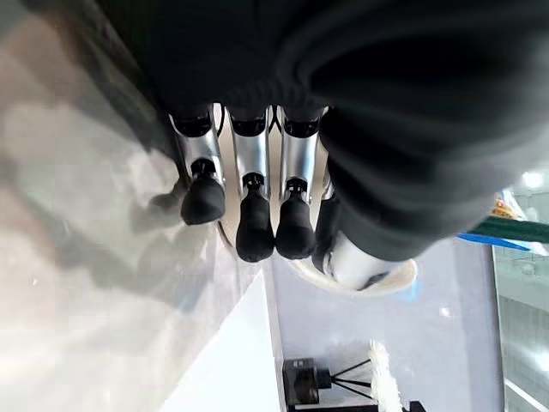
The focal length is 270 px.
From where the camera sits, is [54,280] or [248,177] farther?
[248,177]

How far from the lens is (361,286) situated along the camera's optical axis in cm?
12.3

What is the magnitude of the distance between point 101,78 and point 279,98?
0.046m

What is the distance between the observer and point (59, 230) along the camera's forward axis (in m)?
0.062

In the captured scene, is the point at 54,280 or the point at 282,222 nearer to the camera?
the point at 54,280

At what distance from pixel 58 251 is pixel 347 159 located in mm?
74

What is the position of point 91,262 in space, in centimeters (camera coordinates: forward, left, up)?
(7.2, 5.0, -1.1)

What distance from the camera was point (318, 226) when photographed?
13.9 centimetres

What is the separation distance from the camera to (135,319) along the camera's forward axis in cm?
9.1

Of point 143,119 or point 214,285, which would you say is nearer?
point 143,119

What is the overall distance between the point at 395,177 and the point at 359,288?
8.0cm

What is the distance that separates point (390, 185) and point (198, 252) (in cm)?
10.2

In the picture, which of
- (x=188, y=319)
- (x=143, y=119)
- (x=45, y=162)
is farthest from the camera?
(x=188, y=319)

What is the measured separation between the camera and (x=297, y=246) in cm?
12.6

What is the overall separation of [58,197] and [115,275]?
28 mm

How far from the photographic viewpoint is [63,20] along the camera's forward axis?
50 mm

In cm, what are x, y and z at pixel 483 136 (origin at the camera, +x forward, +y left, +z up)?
(4.7, -3.6, 1.5)

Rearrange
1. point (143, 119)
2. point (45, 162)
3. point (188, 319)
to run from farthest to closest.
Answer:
point (188, 319), point (143, 119), point (45, 162)

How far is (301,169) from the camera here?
0.132 m

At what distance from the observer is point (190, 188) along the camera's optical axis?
0.111m

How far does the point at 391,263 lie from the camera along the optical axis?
0.319ft

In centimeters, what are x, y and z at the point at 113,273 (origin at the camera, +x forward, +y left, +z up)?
(8.0, 4.9, -1.5)
